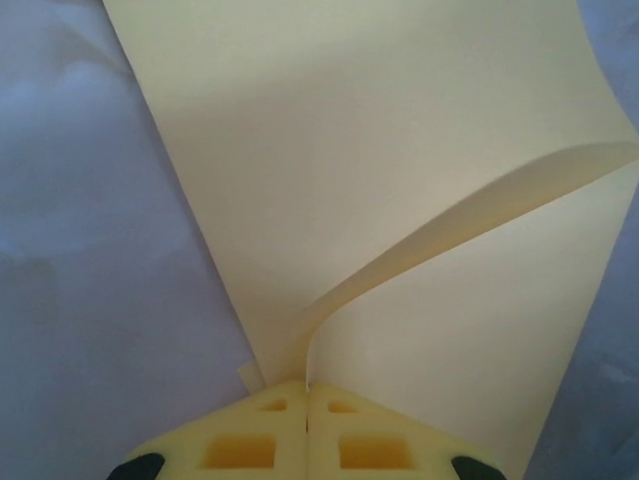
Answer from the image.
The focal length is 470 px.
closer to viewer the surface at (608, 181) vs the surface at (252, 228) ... The surface at (252, 228)
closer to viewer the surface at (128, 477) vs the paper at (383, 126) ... The surface at (128, 477)
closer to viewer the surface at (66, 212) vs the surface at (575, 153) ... The surface at (66, 212)
